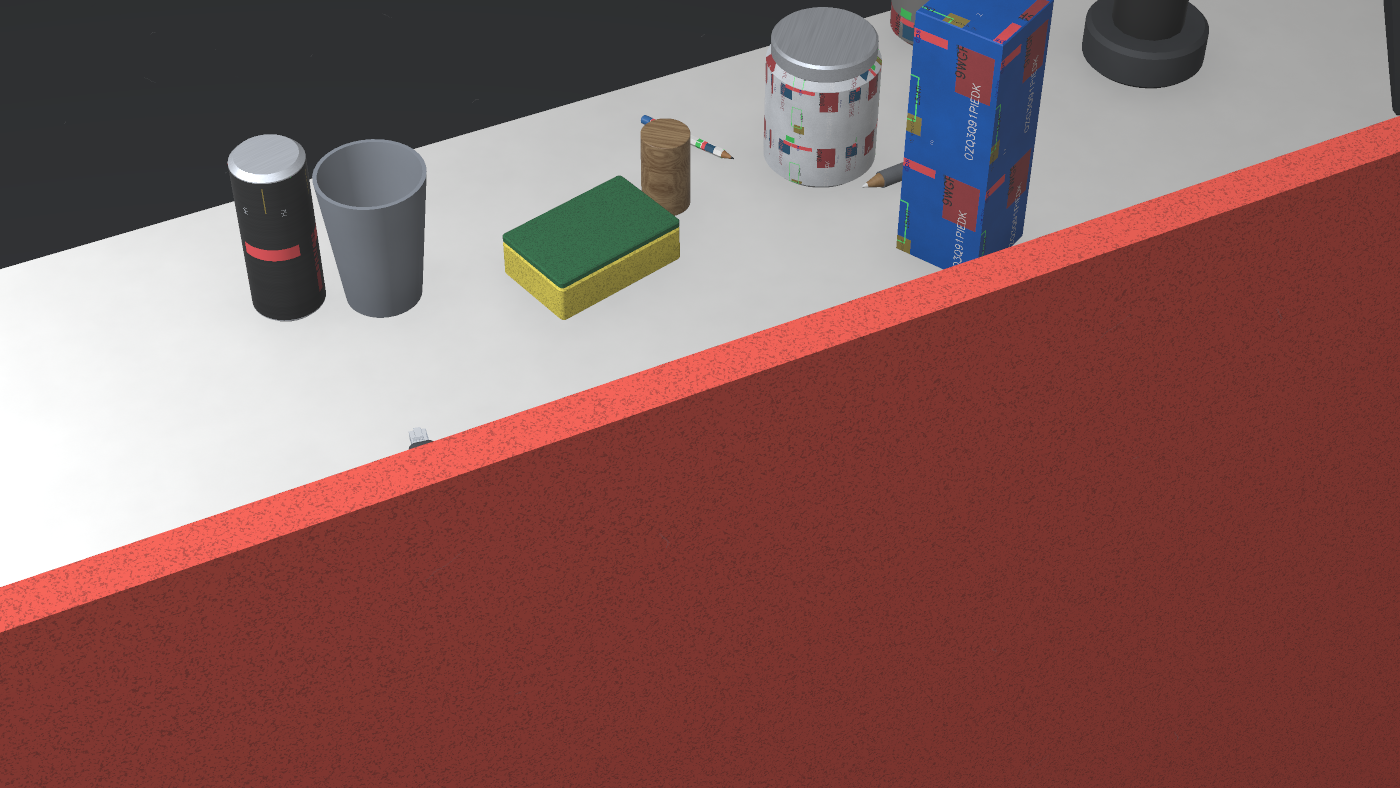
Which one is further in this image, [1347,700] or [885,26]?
[885,26]

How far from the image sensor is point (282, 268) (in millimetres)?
1574

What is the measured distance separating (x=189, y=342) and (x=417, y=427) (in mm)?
199

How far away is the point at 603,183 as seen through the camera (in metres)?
1.67

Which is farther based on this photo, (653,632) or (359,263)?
(359,263)

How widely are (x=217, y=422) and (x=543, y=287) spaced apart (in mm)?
250

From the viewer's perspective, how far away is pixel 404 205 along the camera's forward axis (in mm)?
1544

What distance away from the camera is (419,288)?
1.62 m

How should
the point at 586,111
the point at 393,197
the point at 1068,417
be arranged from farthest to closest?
the point at 586,111, the point at 393,197, the point at 1068,417

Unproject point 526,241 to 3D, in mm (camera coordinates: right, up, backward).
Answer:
(-125, 110, -1622)

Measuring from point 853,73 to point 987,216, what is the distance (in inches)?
5.96

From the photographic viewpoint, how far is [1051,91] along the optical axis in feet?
5.96

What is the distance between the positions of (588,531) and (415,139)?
2284 mm

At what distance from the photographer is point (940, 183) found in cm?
160.8

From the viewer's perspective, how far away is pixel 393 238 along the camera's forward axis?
1.56 m

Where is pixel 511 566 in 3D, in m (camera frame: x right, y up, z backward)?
(-0.071, -0.065, -0.850)

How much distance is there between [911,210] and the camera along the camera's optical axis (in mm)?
1641
